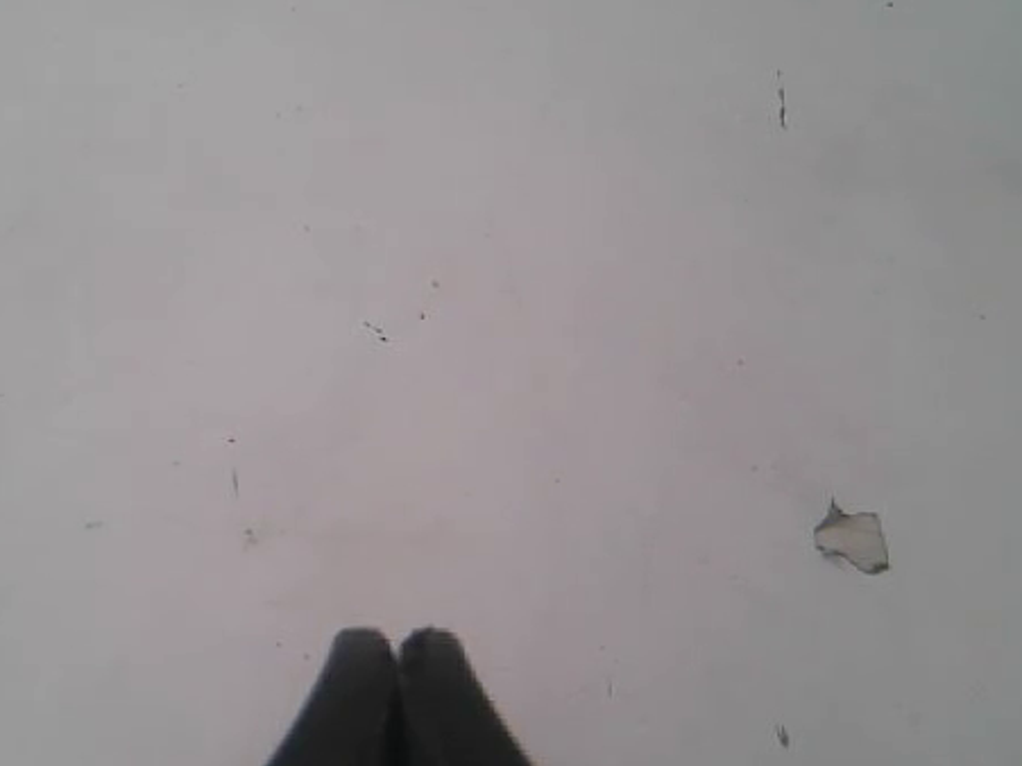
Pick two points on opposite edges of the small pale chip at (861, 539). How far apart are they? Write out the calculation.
True size ≈ 2.0 cm
Opposite edges: (818, 522), (888, 550)
Size in the image = √((888 − 818)² + (550 − 522)²) = 75 px
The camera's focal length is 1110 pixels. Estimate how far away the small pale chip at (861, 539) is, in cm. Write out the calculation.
Distance from the camera = focal length × true size / size in the image = 1110 × 2.0 / 75 = 29.6 cm
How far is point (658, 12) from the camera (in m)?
0.483
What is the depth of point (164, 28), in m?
0.403
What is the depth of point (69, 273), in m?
0.314
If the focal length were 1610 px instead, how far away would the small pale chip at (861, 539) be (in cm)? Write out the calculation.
Distance from the camera = focal length × true size / size in the image = 1610 × 2.0 / 75 = 42.9 cm
